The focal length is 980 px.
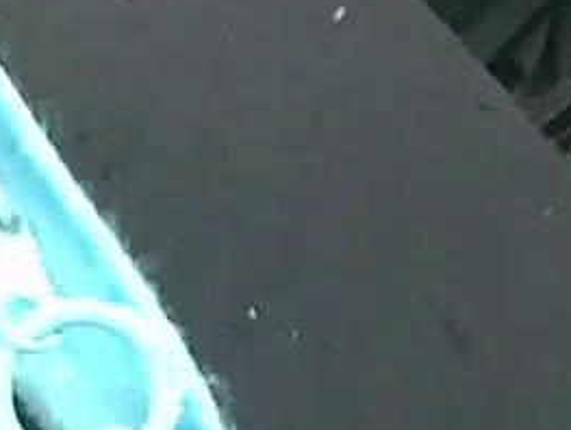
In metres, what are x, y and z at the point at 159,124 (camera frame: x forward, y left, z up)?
(0.397, 0.051, 0.036)

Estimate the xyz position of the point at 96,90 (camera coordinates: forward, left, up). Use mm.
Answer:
(393, 75, 50)

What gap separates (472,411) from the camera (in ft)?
1.279

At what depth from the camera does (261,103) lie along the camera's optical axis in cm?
42.5

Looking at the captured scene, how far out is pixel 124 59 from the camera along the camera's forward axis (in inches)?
16.01

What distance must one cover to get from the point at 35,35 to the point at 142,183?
2.99 inches

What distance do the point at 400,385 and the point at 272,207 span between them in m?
0.086

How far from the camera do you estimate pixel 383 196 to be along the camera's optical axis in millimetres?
427

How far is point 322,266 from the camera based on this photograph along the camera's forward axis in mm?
395

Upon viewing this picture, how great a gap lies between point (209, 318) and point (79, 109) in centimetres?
9.8

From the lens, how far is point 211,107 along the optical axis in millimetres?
413

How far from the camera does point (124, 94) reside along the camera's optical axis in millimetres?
397

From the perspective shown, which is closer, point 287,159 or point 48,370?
point 48,370

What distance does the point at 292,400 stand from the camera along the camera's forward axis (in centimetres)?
36.0

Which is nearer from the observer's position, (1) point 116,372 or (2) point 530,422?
(1) point 116,372

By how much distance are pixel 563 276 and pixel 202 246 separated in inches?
6.52
